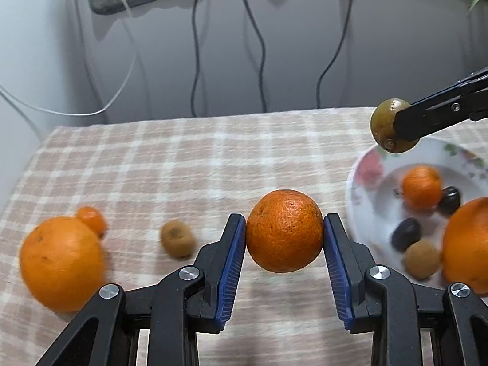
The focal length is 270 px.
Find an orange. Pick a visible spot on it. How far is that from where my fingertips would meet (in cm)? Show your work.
Where the fingertips would meet: pixel (284, 222), depth ≈ 13.1 cm
Orange: pixel (285, 231), depth ≈ 10.8 cm
Forward = object depth − fingertip depth = 10.8 − 13.1 = -2.3 cm
Right of the fingertips ≈ 0.1 cm
Down from the fingertips ≈ -0.2 cm
Straight-line distance = √(forward² + right² + down²) = √((-2.3)² + 0.1² + (-0.2)²) = 2.3 cm
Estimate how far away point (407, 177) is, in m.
0.211
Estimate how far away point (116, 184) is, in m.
0.227
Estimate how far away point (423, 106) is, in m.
0.134
